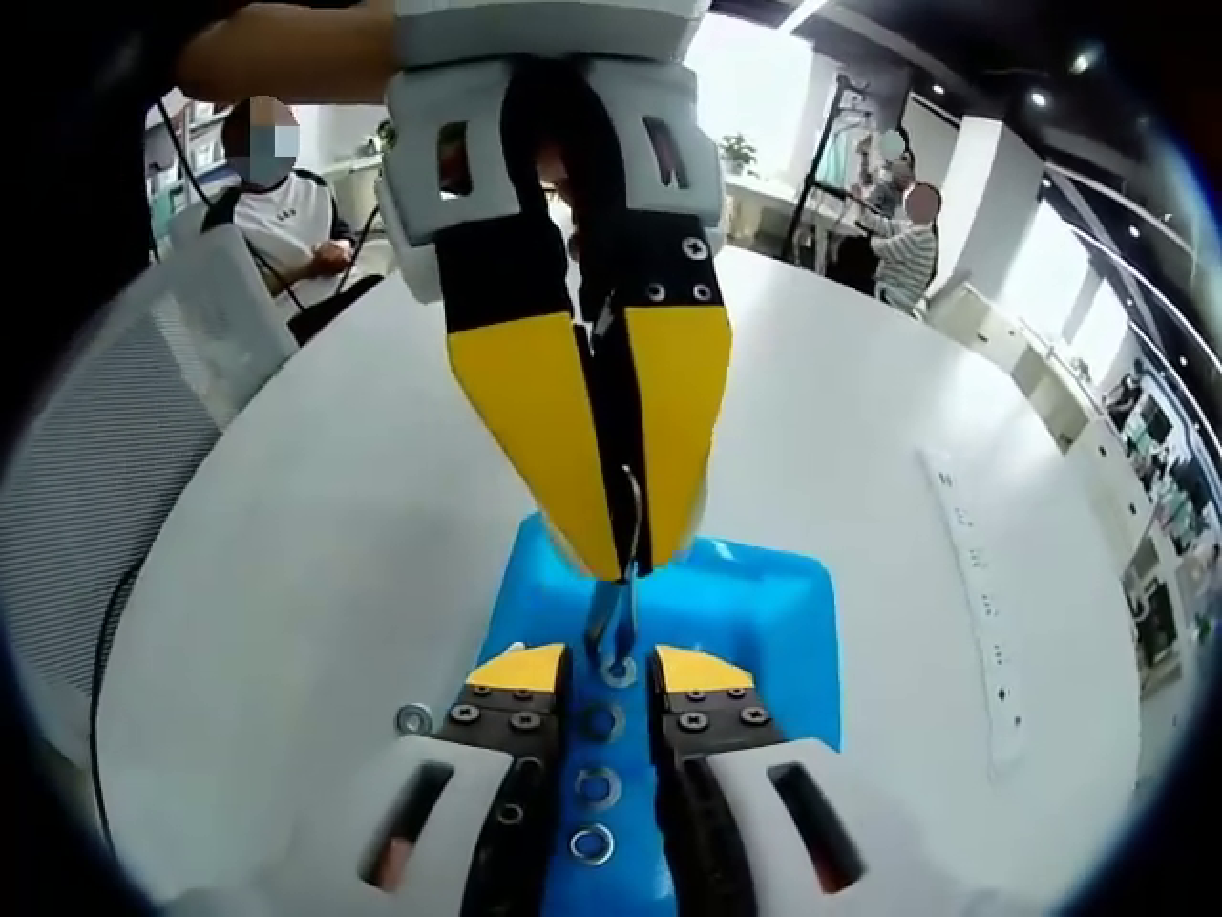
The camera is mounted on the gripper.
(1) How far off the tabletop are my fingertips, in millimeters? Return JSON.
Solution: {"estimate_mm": 40}
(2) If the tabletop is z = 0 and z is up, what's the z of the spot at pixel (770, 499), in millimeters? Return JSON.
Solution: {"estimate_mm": 0}
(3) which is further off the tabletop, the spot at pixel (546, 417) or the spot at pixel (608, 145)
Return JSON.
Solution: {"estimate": "spot at pixel (608, 145)"}
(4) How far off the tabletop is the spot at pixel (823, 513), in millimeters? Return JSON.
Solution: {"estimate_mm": 0}
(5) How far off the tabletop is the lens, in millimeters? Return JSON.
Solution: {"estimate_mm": 173}
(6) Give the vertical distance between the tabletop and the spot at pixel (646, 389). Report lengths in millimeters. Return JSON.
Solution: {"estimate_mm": 133}
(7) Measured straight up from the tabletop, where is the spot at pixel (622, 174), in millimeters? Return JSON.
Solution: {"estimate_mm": 163}
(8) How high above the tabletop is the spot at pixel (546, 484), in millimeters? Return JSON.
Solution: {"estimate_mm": 123}
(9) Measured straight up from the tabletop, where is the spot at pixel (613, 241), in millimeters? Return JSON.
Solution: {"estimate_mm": 151}
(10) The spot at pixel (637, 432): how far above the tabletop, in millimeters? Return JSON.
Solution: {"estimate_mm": 128}
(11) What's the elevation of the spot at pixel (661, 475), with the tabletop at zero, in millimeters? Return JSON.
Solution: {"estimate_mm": 123}
